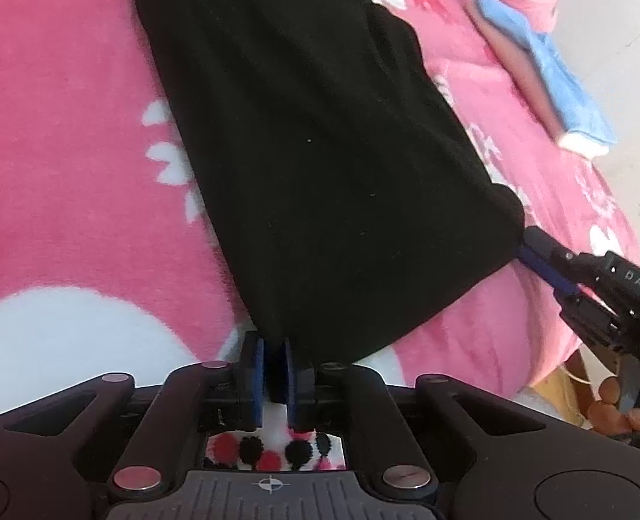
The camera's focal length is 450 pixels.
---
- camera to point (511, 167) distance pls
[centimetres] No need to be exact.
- Approximately 39 cm.
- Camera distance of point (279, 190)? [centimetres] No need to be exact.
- Approximately 18 cm.
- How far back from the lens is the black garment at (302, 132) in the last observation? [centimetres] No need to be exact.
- Approximately 20 cm.
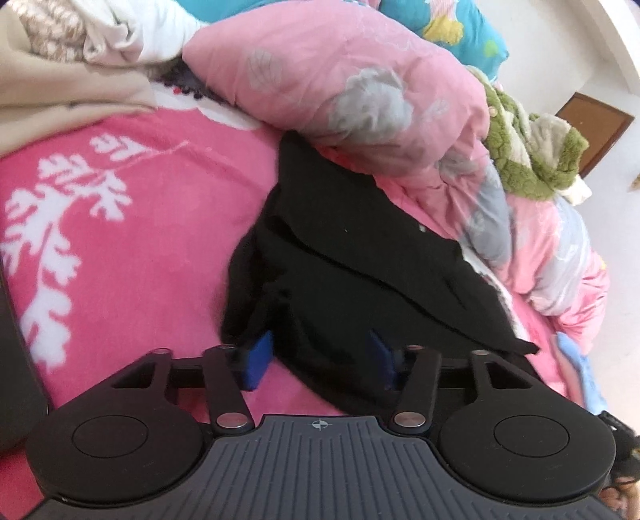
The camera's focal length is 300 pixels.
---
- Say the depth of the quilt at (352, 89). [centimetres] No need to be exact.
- Approximately 28 cm.
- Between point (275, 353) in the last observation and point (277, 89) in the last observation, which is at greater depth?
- Point (277, 89) in the last observation.
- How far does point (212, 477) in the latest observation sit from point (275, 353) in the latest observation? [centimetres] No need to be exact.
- Approximately 10 cm.
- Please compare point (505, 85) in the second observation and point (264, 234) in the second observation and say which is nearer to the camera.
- Point (264, 234) in the second observation.
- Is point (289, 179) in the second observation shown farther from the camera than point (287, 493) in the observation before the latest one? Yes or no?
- Yes.
